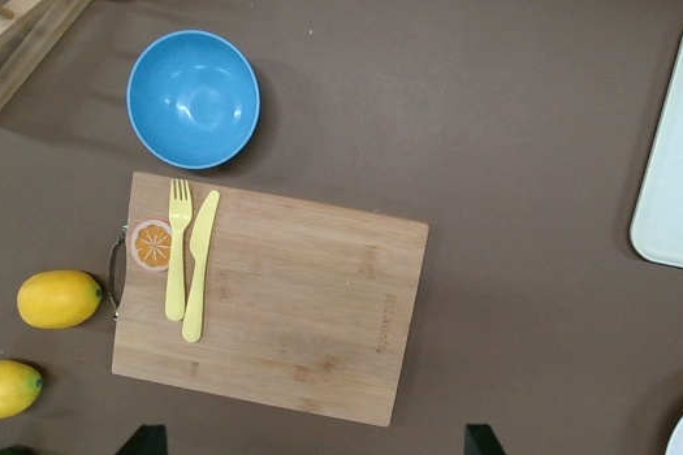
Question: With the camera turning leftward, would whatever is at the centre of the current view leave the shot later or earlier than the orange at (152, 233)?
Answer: earlier

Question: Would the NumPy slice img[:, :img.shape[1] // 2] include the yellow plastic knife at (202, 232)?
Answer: yes

